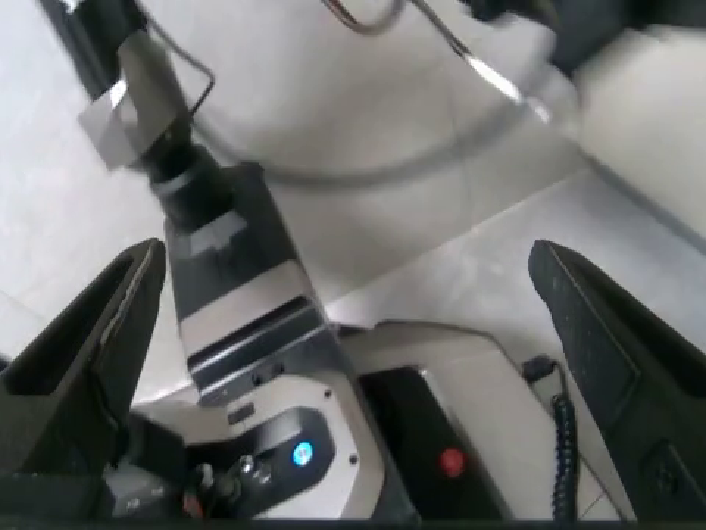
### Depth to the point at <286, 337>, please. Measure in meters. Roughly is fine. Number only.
0.54

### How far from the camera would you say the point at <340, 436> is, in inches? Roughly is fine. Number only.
18

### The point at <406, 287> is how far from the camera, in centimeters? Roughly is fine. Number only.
104

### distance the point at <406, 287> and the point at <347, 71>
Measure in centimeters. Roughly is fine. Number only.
48

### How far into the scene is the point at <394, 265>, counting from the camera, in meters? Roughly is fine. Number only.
1.05

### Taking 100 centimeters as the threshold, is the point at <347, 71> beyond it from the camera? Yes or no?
No

